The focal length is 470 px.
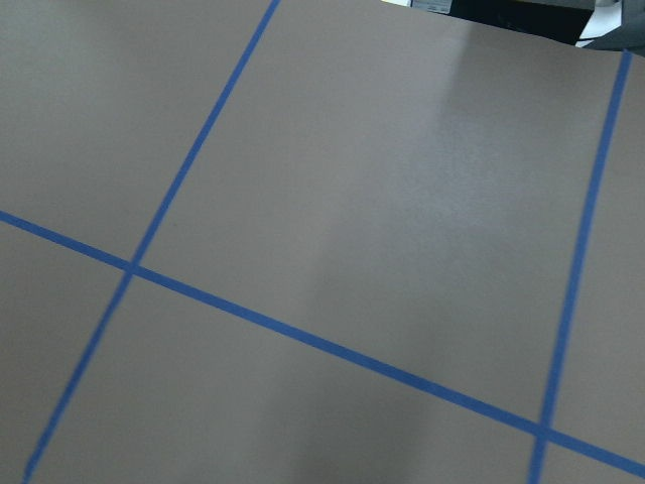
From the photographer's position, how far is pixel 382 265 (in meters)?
0.45

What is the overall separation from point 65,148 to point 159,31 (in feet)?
0.61

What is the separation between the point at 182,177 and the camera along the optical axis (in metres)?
0.50

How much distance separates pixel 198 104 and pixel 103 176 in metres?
0.13

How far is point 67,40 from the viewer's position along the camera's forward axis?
582 millimetres

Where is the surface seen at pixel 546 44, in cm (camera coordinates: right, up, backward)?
(25.0, 21.9, -51.8)

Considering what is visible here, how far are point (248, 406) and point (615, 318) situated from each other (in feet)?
1.10

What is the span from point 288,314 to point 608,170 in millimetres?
346

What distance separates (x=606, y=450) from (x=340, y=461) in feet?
0.72

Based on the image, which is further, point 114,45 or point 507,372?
point 114,45

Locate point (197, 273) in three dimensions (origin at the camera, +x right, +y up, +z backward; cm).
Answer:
(-12.5, -3.3, -46.2)

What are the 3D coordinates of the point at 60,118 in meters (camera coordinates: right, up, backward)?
(-0.306, 0.142, -0.542)

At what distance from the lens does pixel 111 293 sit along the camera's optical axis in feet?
1.52

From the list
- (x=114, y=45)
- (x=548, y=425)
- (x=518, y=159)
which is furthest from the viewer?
(x=114, y=45)

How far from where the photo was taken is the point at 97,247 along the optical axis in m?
0.48

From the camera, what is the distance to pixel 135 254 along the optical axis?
18.70 inches

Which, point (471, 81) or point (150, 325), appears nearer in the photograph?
point (150, 325)

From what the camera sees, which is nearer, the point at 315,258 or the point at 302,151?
the point at 315,258

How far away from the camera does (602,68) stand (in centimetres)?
50.3

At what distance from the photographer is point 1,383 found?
1.445 ft

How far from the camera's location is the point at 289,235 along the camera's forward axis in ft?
1.53

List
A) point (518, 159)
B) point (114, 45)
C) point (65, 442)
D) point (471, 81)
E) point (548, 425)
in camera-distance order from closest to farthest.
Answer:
point (548, 425) → point (65, 442) → point (518, 159) → point (471, 81) → point (114, 45)

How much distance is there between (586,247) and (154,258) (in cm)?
42.0
